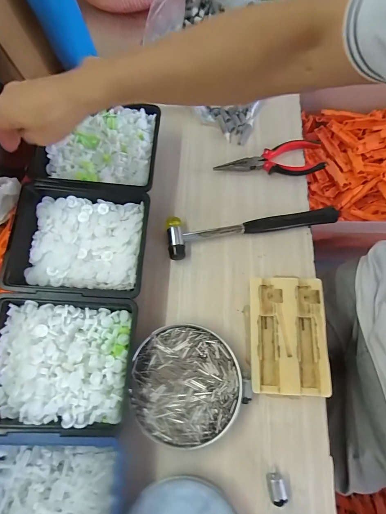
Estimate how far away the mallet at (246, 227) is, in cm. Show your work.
Opposite edges: (166, 234), (335, 222)
Physical size across the view ≈ 24.0 cm
Size in the image = √((335 - 166)² + (234 - 222)²) = 169 px
Focal length ≈ 290 px
Distance from the camera = focal length · physical size / size in the image = 290 · 24.0 / 169 = 41.2 cm
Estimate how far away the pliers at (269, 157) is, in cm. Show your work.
Opposite edges: (213, 167), (324, 167)
Physical size across the view ≈ 16.9 cm
Size in the image = 324 - 213 = 111 px
Distance from the camera = focal length · physical size / size in the image = 290 · 16.9 / 111 = 44.2 cm
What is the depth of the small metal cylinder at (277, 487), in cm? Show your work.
Opposite edges: (273, 472), (281, 507)
Physical size across the view ≈ 3.9 cm
Size in the image = √((281 - 273)² + (507 - 472)²) = 36 px
Distance from the camera = focal length · physical size / size in the image = 290 · 3.9 / 36 = 31.4 cm
